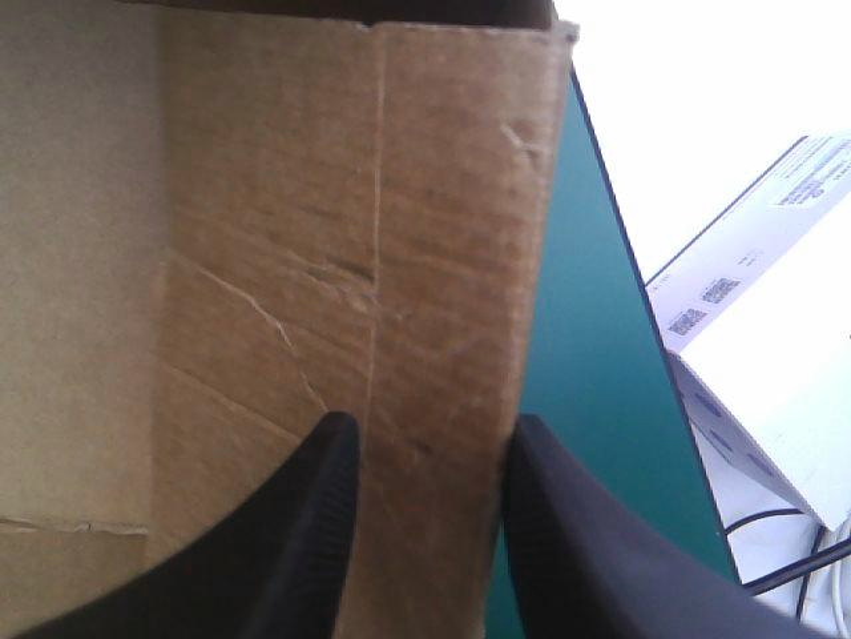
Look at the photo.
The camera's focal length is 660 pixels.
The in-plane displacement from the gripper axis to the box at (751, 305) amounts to 12.8 centimetres right and 2.6 centimetres down.
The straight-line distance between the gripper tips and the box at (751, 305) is 19.1 centimetres.
